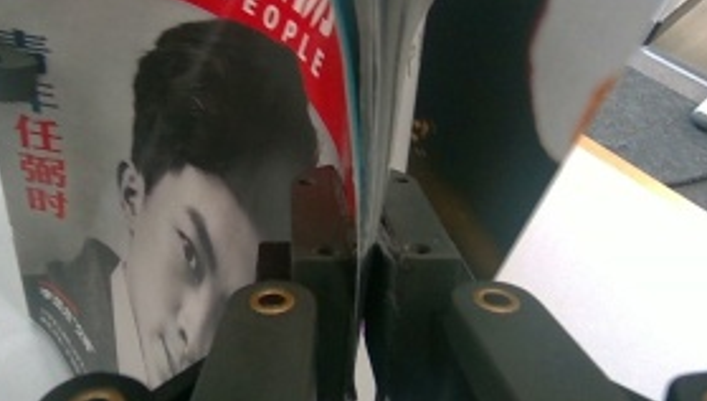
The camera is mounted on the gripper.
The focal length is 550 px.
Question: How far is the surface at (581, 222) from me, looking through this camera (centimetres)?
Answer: about 39.4 centimetres

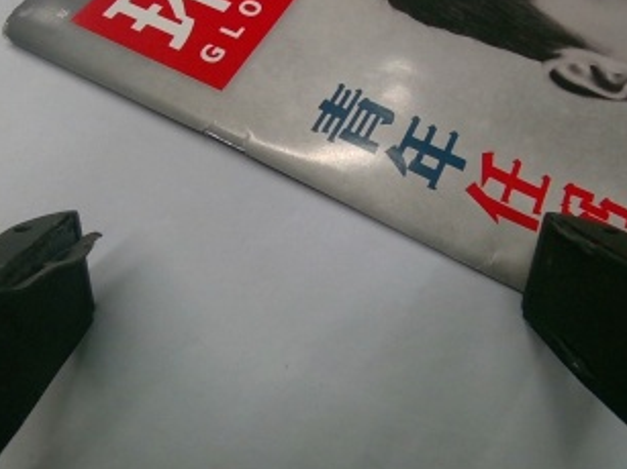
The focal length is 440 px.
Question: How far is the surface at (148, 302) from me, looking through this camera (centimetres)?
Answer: about 9.3 centimetres

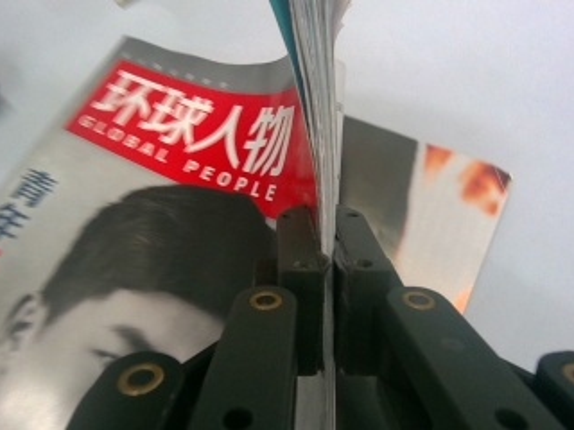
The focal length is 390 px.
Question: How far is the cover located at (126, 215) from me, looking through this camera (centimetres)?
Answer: about 16.9 centimetres

